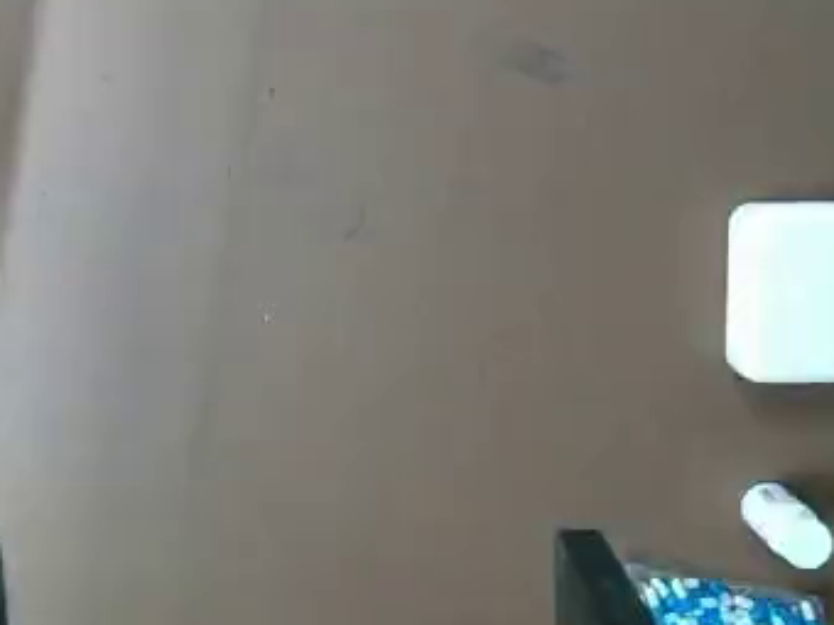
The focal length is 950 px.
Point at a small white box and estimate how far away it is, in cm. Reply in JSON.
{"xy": [795, 253], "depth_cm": 55.6}
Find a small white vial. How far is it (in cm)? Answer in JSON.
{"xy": [781, 518], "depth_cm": 57.0}
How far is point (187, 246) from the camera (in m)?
0.591
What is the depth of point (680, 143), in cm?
58.6
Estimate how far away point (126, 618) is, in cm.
61.1
